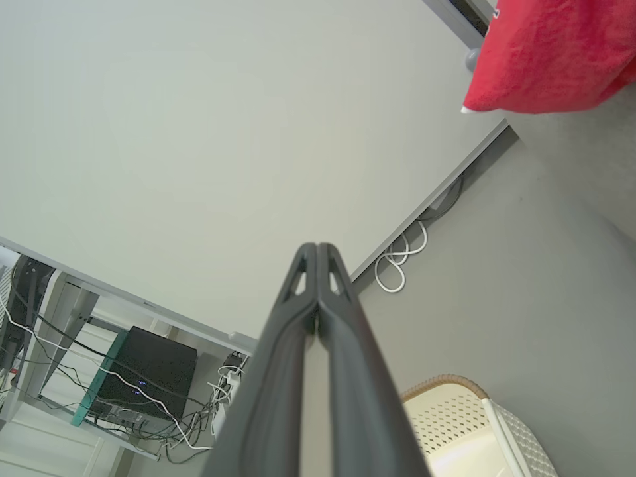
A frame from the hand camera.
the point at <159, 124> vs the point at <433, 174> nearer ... point at <159, 124>
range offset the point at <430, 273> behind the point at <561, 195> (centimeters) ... 18.6
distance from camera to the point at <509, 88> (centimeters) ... 19.8
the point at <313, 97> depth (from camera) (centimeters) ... 64.2
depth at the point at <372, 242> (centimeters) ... 84.7
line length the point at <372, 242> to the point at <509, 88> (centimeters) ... 65.8
